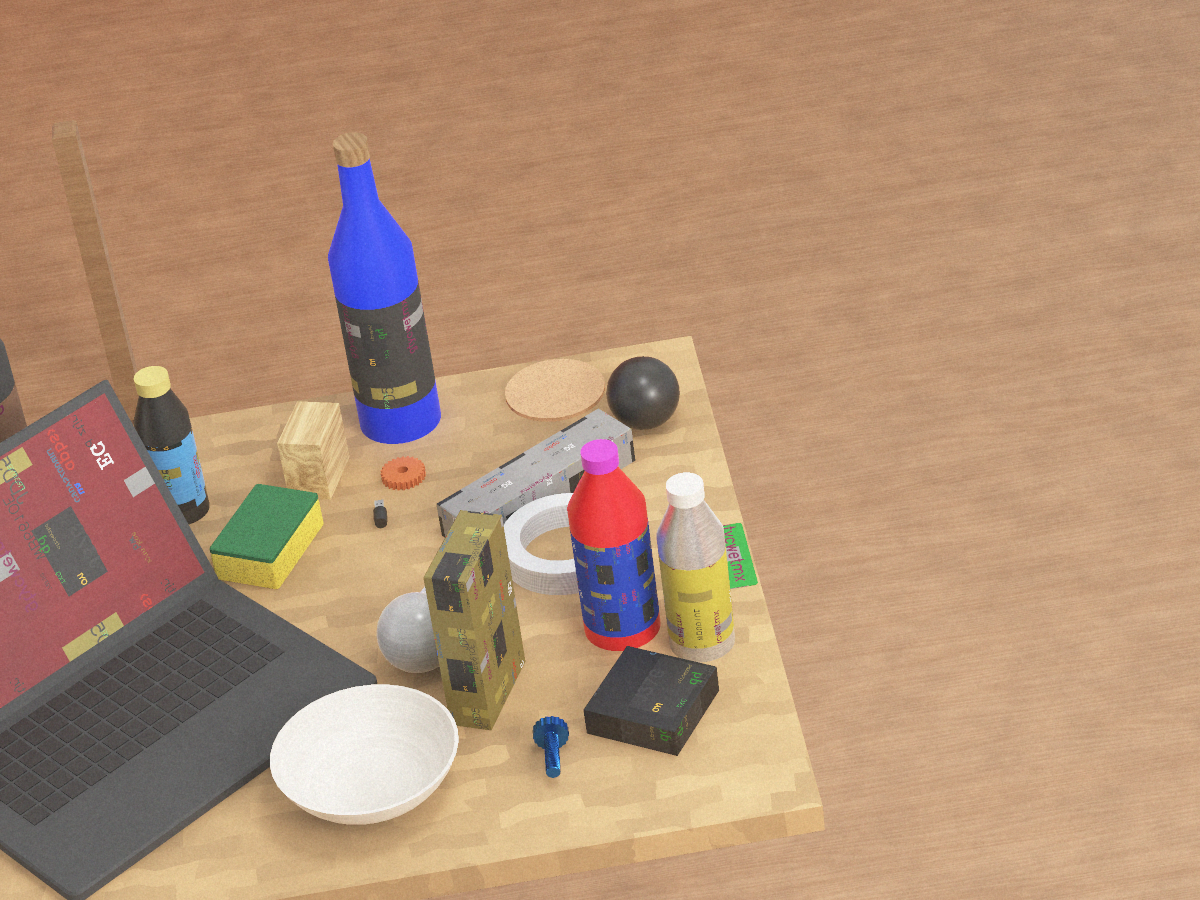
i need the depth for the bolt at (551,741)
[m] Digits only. 2.39
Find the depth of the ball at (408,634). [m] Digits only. 2.46
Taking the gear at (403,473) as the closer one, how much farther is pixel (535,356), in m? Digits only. 1.40
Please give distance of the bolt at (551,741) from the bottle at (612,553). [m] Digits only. 0.16
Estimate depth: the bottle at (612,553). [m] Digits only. 2.43
